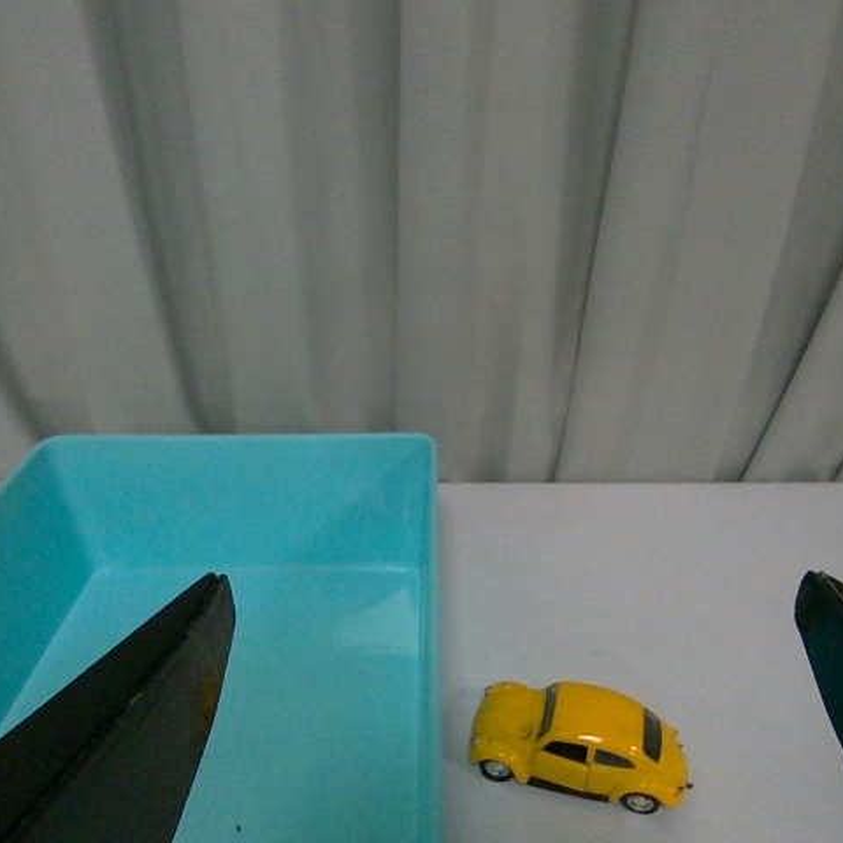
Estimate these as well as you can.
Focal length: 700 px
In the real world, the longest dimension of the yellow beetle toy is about eleven centimetres.
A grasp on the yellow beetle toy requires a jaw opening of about five centimetres.
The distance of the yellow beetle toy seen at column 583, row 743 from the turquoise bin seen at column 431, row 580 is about eleven centimetres.
